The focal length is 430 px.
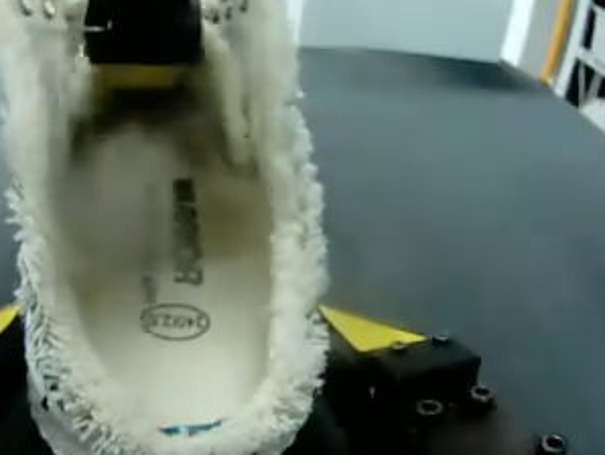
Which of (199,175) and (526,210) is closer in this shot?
(199,175)

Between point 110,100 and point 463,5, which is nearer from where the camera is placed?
point 110,100

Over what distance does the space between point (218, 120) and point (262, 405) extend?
93 millimetres

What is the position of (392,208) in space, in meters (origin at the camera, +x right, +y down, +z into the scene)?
(0.043, -0.008, 0.202)

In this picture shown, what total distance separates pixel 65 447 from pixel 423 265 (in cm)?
14.5

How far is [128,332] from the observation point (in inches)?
4.08

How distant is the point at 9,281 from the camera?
0.122 meters

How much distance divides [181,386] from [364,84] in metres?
0.273

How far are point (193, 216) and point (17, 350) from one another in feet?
0.219

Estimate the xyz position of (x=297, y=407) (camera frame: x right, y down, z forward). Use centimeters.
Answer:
(0.1, 3.9, 8.9)

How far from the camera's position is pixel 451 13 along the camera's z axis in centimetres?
39.4

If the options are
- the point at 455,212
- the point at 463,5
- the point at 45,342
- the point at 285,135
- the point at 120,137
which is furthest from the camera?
the point at 463,5

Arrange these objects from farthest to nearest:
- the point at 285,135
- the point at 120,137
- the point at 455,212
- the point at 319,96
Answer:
the point at 319,96, the point at 455,212, the point at 120,137, the point at 285,135

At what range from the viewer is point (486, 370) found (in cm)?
14.1

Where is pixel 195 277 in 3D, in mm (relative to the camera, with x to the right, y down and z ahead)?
(-29, 14, 118)

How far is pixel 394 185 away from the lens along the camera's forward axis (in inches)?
8.53

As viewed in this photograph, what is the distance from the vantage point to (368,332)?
10.6cm

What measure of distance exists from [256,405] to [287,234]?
0.137 feet

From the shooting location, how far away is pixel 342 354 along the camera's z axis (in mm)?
100

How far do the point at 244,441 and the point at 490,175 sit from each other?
22.1cm

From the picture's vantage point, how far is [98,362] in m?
0.088

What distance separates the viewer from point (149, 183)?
13.3 cm
